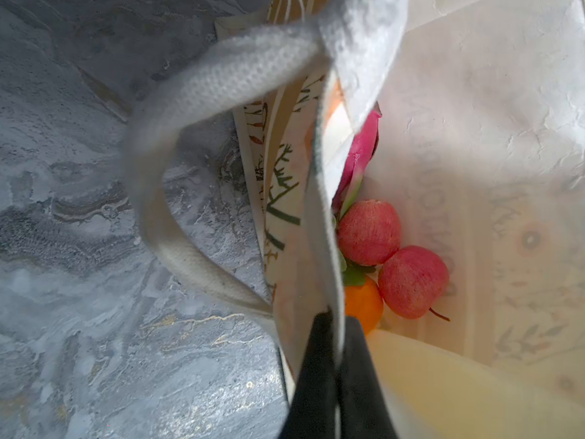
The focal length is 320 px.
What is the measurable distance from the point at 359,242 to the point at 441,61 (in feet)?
0.523

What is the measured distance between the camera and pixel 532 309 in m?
0.244

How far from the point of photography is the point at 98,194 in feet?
0.931

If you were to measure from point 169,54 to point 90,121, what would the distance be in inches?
3.49

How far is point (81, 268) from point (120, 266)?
0.079 feet

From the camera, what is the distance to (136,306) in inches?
11.29

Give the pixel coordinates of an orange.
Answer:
[363, 304]

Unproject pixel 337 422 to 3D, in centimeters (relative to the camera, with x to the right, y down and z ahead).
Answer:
(1.1, 4.2, 7.5)

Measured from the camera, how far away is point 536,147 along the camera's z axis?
0.230 metres

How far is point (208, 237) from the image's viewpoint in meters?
0.310

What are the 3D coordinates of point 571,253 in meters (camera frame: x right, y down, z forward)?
(0.233, 0.027, 0.235)

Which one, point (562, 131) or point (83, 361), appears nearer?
point (562, 131)

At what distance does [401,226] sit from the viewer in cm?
30.7

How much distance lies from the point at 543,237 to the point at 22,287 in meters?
0.405

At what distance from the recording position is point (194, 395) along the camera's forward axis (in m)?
0.296

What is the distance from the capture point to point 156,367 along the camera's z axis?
28.8 centimetres

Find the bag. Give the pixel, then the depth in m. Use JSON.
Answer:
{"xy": [487, 138], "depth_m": 0.250}

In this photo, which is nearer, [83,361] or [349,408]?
[349,408]

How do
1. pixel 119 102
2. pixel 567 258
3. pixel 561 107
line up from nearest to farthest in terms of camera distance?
pixel 561 107, pixel 567 258, pixel 119 102
